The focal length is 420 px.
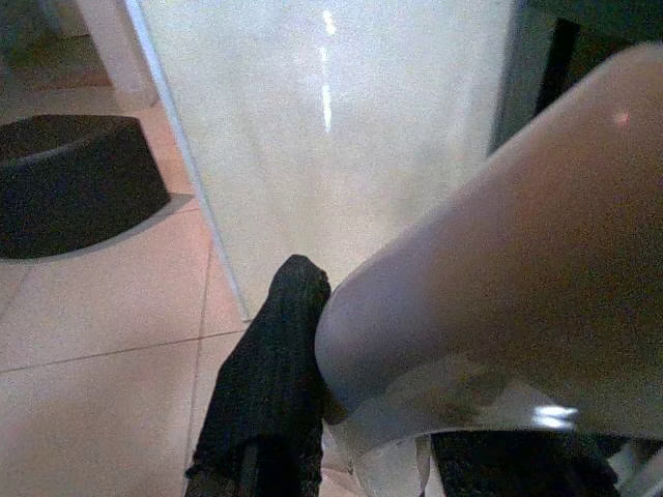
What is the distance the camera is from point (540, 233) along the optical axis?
0.165ft

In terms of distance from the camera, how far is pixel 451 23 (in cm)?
62.3

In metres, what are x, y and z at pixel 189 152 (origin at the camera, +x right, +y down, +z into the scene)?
(-0.245, -0.160, 0.705)

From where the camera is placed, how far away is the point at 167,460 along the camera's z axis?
76.2 centimetres

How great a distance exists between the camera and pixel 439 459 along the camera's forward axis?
7.7 centimetres

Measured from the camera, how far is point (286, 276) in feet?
0.271

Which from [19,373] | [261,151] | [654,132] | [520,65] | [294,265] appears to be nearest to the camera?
[654,132]

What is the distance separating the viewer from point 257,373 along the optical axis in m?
0.060

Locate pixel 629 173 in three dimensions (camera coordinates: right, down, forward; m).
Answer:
(0.031, -0.008, 0.044)

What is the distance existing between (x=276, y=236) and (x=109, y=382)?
47.7 cm

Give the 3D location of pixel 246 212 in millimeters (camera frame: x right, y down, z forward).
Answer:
(-166, -64, 791)

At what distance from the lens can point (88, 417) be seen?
0.826 m

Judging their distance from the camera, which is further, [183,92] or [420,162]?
[420,162]

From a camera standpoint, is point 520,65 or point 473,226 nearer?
point 473,226

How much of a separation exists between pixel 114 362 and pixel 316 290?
993 mm

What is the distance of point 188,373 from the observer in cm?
88.0

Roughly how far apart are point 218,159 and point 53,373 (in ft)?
2.059

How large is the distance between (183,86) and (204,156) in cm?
12.0

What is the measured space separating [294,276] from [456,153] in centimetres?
74.1

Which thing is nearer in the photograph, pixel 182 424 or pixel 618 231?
pixel 618 231

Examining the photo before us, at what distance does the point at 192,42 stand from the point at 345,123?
26.4 cm

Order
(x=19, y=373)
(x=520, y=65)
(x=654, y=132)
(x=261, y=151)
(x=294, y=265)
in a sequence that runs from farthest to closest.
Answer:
1. (x=19, y=373)
2. (x=261, y=151)
3. (x=520, y=65)
4. (x=294, y=265)
5. (x=654, y=132)

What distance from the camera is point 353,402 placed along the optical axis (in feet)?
0.215
